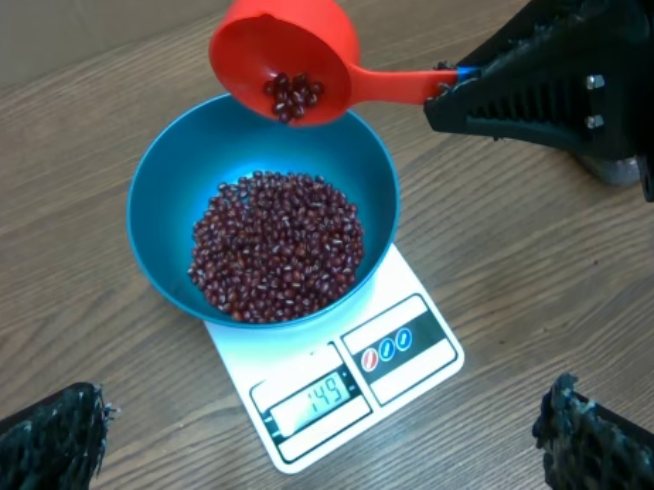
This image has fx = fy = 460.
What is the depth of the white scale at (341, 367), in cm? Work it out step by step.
Actual size ≈ 15.2 cm
Opposite edges: (242, 402), (435, 306)
Size in the image = √((435 − 242)² + (402 − 306)²) = 216 px
Depth = focal length × actual size / size in the image = 460 × 15.2 / 216 = 32.4 cm
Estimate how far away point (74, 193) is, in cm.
40.4
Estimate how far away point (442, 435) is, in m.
0.32
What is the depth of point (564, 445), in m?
0.09
